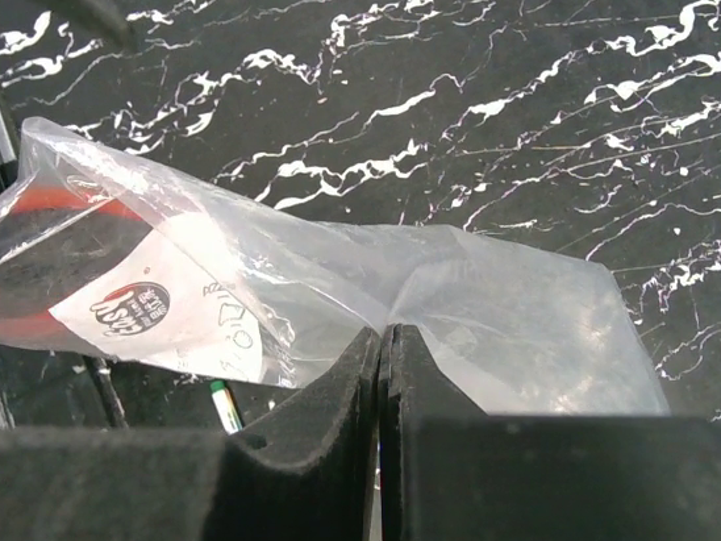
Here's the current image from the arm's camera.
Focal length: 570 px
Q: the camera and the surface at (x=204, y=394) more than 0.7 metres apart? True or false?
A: false
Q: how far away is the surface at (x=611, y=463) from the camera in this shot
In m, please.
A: Roughly 0.031 metres from the viewpoint.
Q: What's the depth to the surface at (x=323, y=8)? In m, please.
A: It's 0.487 metres away.
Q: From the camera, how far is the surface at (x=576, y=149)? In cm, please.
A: Looks like 42.2 centimetres.
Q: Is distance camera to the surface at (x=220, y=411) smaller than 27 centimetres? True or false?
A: false
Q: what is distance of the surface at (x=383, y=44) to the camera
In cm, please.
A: Roughly 47.0 centimetres from the viewpoint.
